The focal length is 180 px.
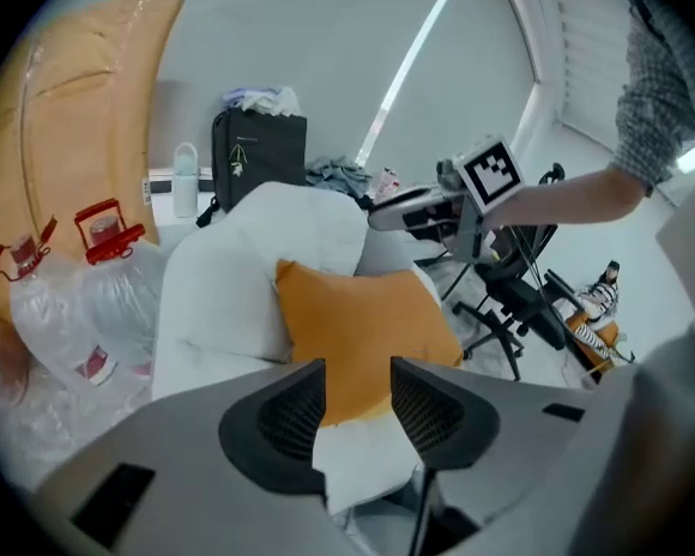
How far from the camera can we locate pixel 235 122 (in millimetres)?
405

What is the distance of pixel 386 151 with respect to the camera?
0.898 metres

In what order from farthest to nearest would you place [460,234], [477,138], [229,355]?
[477,138]
[229,355]
[460,234]

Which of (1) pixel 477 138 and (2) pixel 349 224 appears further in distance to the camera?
(1) pixel 477 138

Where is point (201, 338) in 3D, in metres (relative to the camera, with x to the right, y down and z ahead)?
(-0.228, 0.095, 0.236)

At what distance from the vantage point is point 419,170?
107.8cm

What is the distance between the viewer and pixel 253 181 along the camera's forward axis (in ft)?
1.661

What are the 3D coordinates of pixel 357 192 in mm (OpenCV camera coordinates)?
(47, -415, 823)

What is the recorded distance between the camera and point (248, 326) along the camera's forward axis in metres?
0.311

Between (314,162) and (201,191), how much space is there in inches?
19.83

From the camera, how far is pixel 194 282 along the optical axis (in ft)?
0.803

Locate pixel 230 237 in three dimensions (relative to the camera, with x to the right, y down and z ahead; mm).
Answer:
(-236, -79, 329)

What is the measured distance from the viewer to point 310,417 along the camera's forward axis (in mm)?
79

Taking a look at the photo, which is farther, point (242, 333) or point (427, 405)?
point (242, 333)

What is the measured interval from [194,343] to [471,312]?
1348 millimetres

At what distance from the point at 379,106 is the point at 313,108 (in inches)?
13.96

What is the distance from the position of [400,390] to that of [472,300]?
5.344 feet

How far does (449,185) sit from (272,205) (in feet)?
1.263

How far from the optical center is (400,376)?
0.286ft

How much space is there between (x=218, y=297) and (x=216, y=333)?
2.35 inches

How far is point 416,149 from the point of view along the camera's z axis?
3.098 ft

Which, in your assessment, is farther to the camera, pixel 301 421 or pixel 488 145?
pixel 488 145

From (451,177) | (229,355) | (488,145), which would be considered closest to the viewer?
(488,145)
